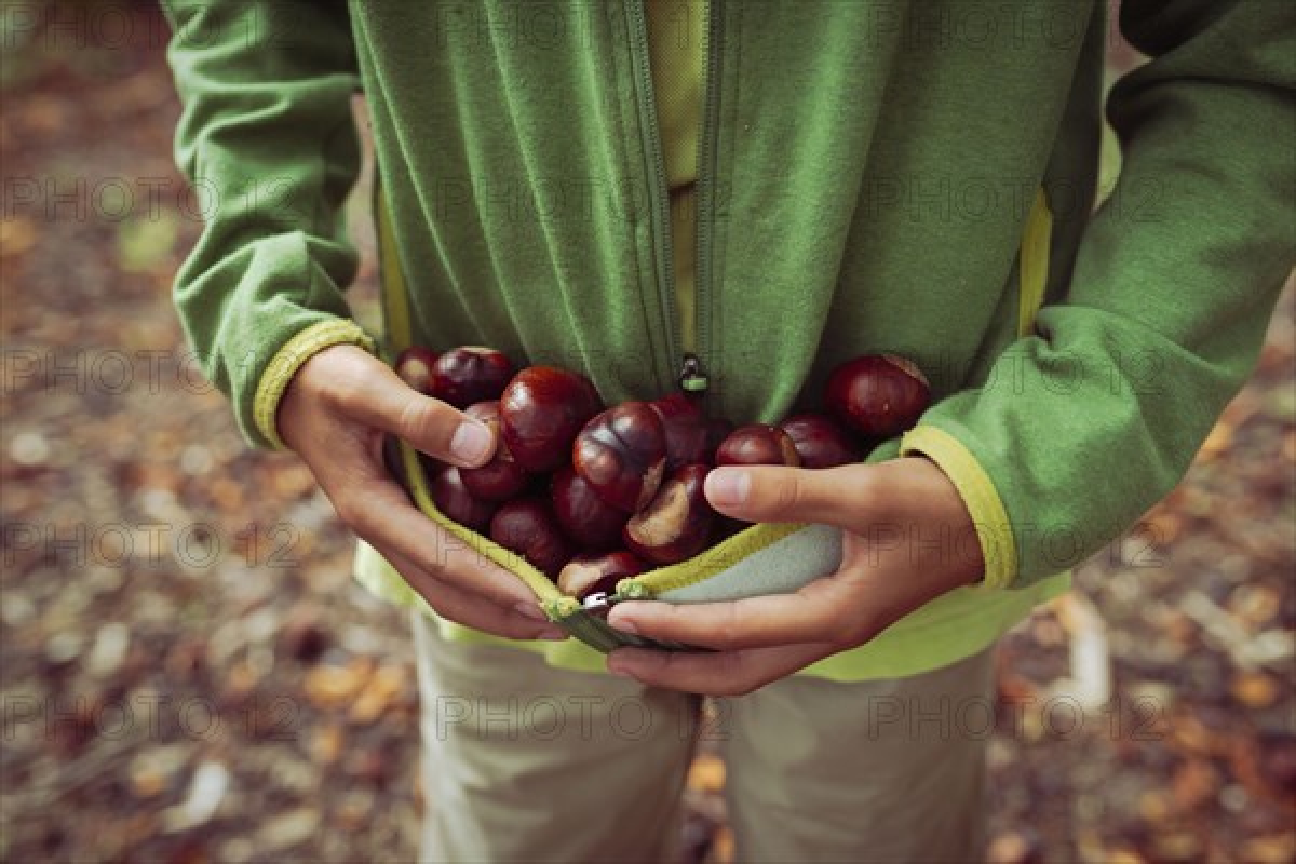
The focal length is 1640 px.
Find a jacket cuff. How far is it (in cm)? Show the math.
Pixel: (973, 500)
Opposite edges: (927, 426), (1016, 575)
Size in the image = sqrt((1016 - 927)**2 + (575 - 426)**2) = 174 px
True size ~ 5.0 cm
Depth = focal length * true size / size in the image = 1640 * 5.0 / 174 = 47.1 cm
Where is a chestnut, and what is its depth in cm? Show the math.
Pixel: (623, 454)
Opposite edges: (621, 508), (625, 402)
Size in the image = sqrt((625 - 621)**2 + (508 - 402)**2) = 106 px
True size ~ 3.2 cm
Depth = focal length * true size / size in the image = 1640 * 3.2 / 106 = 49.5 cm
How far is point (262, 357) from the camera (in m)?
0.517
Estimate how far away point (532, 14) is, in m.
0.493
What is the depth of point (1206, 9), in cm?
49.2
